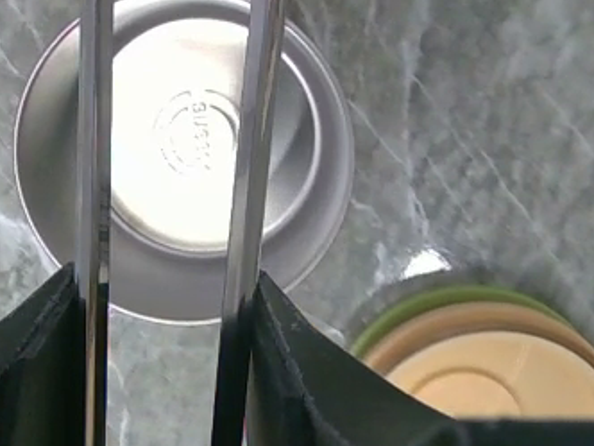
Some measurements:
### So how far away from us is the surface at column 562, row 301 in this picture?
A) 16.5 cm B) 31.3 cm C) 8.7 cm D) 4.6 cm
B) 31.3 cm

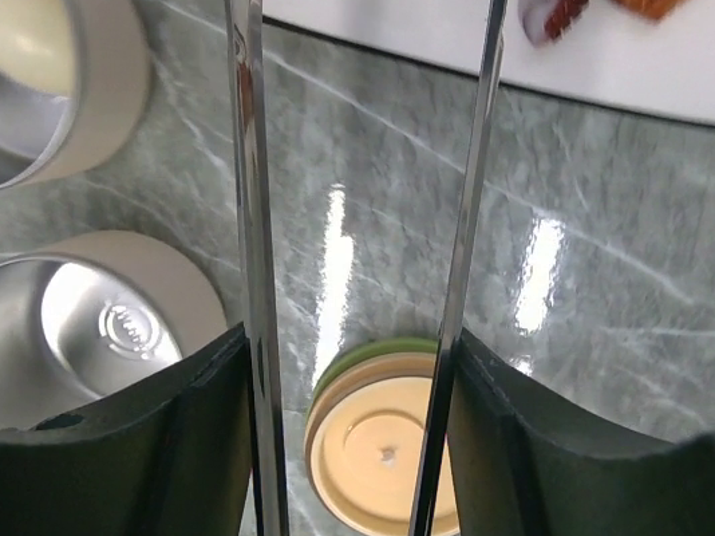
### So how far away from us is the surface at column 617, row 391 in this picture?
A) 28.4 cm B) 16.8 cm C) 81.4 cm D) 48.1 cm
A) 28.4 cm

